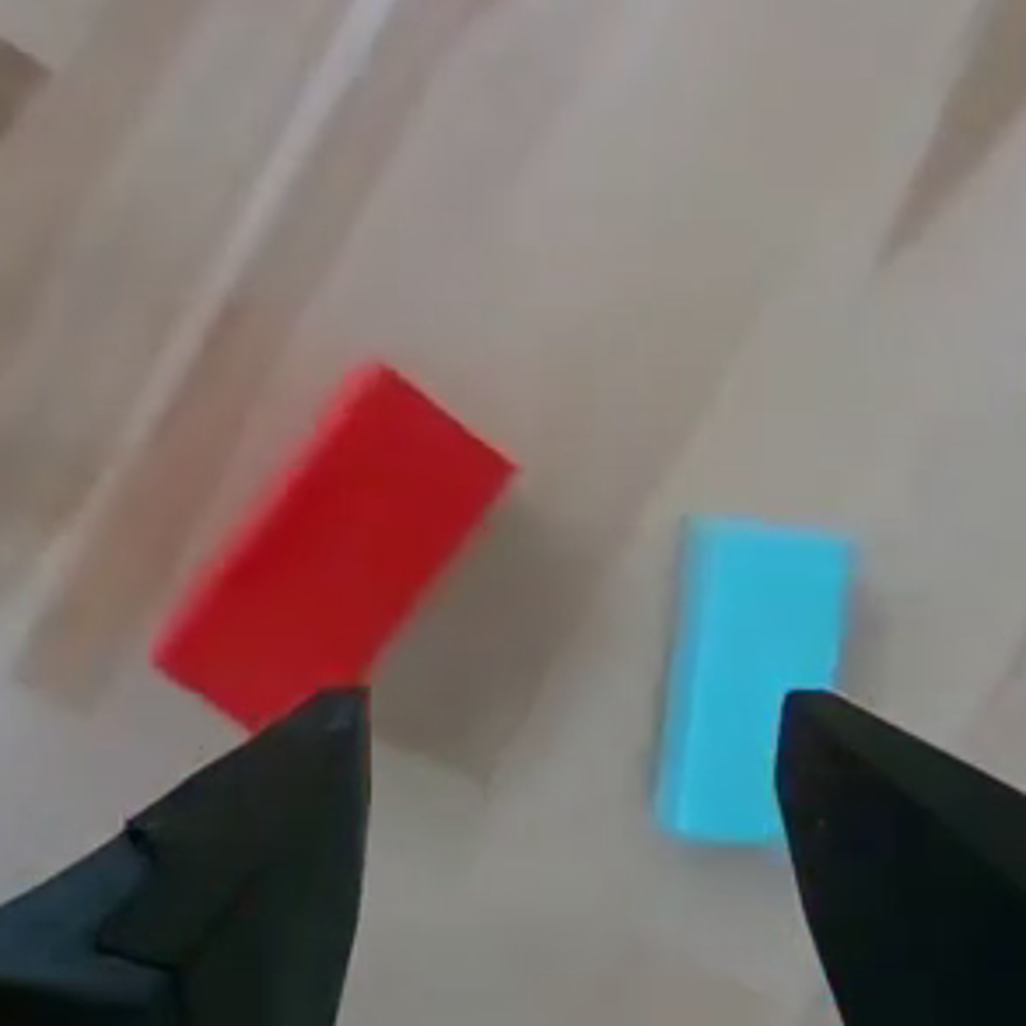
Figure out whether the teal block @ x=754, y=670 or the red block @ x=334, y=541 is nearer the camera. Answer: the red block
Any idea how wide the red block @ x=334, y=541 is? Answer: 3.0 centimetres
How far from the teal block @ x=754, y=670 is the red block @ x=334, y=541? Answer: 9.0 centimetres
